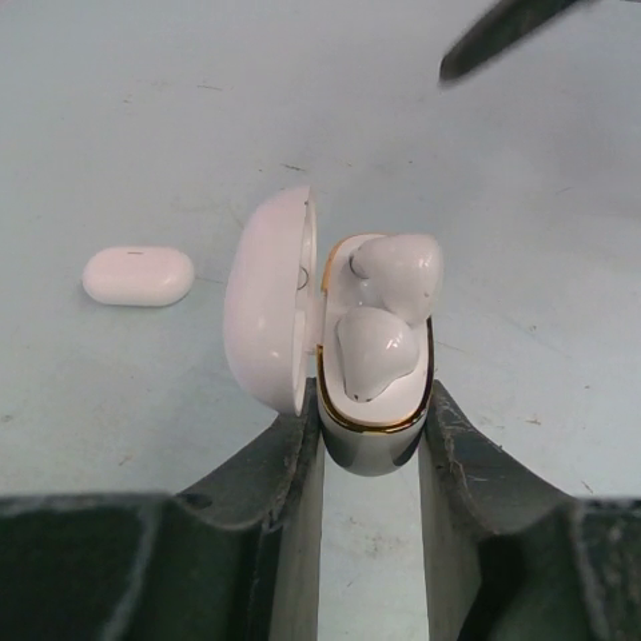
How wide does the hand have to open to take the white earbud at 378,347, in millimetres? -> It measures about 14 mm.
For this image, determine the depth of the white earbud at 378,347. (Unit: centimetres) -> Looks like 10.6 cm.
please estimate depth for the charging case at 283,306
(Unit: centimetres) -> It's 10.0 cm away.
